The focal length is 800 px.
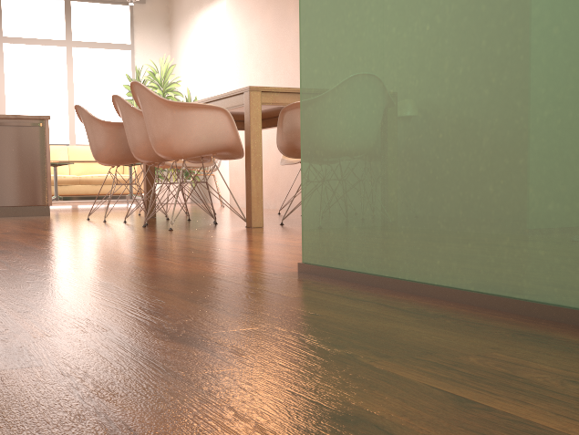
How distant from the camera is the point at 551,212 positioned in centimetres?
144

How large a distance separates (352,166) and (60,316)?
0.84 m

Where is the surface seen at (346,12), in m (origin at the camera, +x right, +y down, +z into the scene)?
(0.14, -0.51, 2.02)

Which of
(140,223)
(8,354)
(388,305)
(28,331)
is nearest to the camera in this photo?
(8,354)

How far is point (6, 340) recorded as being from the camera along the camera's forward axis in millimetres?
1290

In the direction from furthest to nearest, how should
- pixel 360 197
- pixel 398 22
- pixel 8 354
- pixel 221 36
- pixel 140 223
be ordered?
pixel 221 36
pixel 140 223
pixel 360 197
pixel 398 22
pixel 8 354

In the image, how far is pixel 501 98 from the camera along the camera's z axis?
1.54 metres

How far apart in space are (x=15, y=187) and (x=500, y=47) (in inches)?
243

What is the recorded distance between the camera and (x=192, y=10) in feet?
39.6

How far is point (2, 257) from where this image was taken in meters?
2.87

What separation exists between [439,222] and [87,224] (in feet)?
13.1

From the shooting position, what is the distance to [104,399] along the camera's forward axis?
921mm

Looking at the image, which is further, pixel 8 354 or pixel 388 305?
pixel 388 305

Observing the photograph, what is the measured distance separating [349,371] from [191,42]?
11552 mm

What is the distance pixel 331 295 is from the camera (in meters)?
1.78

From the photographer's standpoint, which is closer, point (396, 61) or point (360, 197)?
point (396, 61)

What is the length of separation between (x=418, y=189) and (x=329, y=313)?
1.32 feet

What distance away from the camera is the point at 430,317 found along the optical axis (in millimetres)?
1476

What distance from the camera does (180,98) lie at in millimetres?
12658

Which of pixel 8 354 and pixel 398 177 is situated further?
pixel 398 177

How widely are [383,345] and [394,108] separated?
0.77 meters

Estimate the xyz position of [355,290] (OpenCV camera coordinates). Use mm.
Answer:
(152, 170, 1867)

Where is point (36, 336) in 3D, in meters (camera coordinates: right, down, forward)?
(-0.42, 0.20, 1.33)
